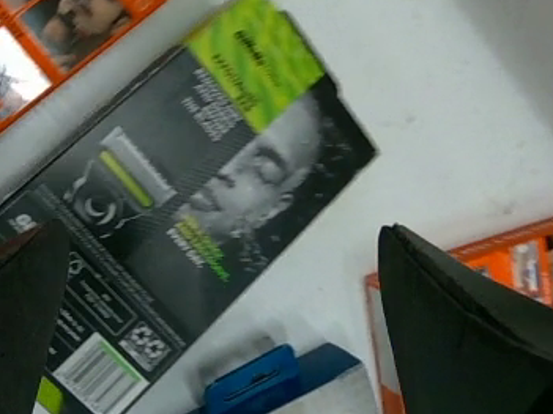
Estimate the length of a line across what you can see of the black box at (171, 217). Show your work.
True size ≈ 9.7 cm
Opposite edges: (84, 124), (242, 293)
Size in the image = sqrt((242 - 84)^2 + (293 - 124)^2) = 231 px
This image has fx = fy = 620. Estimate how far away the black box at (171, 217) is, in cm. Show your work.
Depth = focal length * true size / size in the image = 620 * 9.7 / 231 = 26.0 cm
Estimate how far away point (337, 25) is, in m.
0.342
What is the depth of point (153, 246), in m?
0.249
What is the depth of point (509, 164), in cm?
39.5
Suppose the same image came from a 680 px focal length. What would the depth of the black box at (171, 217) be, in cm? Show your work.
Depth = focal length * true size / size in the image = 680 * 9.7 / 231 = 28.6 cm
